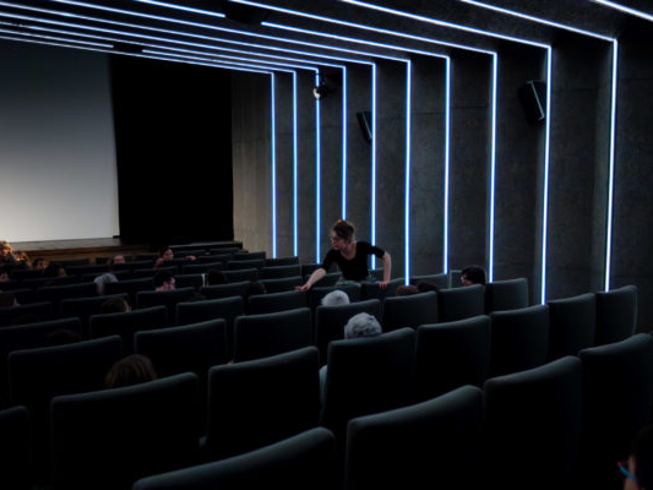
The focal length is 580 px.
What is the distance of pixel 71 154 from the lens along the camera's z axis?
13.9m

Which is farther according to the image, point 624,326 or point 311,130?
point 311,130

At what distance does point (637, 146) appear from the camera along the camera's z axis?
6.06m

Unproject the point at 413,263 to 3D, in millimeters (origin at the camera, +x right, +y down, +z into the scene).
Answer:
(1371, 299, 9149)

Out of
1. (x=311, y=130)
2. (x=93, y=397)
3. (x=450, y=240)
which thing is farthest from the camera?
(x=311, y=130)

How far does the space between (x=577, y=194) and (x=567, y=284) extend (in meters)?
1.09

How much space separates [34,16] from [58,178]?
7352 mm

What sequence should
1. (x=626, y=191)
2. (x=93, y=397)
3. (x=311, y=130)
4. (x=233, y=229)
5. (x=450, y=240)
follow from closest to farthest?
(x=93, y=397), (x=626, y=191), (x=450, y=240), (x=311, y=130), (x=233, y=229)

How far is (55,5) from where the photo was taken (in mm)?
6587

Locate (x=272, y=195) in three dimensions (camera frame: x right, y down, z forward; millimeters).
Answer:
(-1155, -1064, 12483)

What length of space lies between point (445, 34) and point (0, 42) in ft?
34.5

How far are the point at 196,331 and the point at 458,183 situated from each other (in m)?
5.85

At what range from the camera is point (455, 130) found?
8.39 m

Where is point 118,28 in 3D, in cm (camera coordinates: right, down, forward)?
(-274, -285, 768)

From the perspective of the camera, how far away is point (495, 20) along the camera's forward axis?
6.55 meters

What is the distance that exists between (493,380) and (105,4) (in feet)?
20.4

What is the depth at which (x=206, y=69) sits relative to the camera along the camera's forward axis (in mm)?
15045

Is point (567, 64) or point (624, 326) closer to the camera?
point (624, 326)

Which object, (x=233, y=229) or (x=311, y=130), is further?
(x=233, y=229)

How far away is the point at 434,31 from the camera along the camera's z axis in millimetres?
7204

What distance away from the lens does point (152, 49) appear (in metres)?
9.15

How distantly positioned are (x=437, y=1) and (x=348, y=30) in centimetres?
166

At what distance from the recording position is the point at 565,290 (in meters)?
6.98
